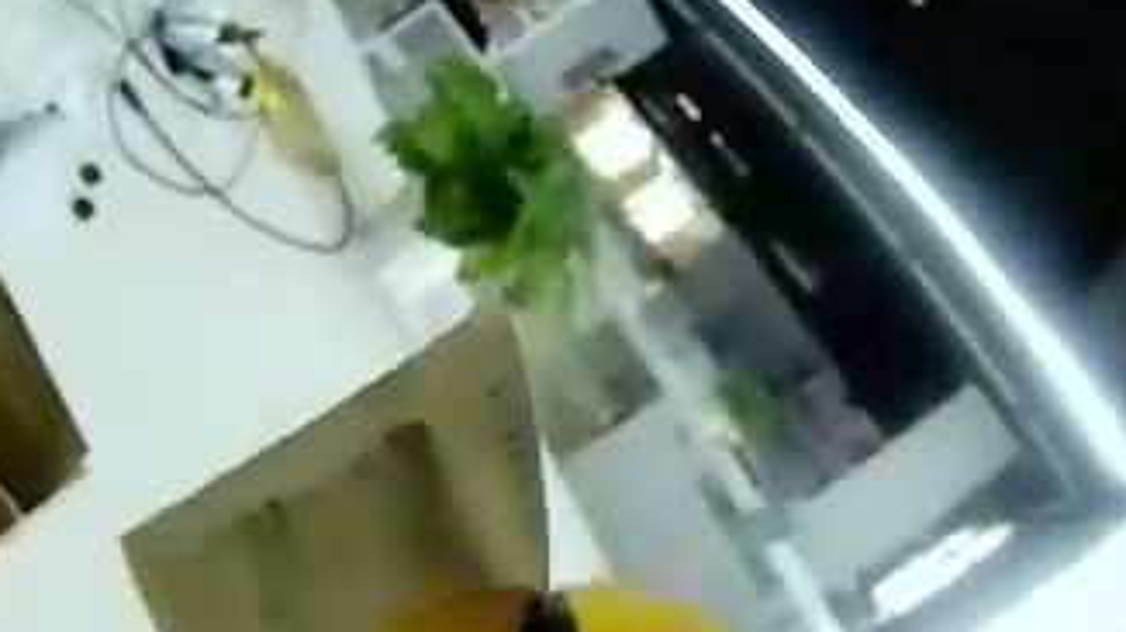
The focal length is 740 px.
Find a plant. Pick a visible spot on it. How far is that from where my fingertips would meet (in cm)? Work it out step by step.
Where the fingertips would meet: at (598, 560), depth ≈ 12.8 cm
Plant: at (499, 174), depth ≈ 90.0 cm
Ahead = object depth - fingertip depth = 90.0 - 12.8 = 77.2 cm
Right of the fingertips ≈ -5.8 cm
Down from the fingertips ≈ -16.2 cm
Distance = √(ahead² + right² + down²) = √(77.2² + (-5.8)² + (-16.2)²) = 79.1 cm
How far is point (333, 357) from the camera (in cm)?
75.1
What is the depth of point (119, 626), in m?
0.313
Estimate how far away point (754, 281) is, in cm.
555.0
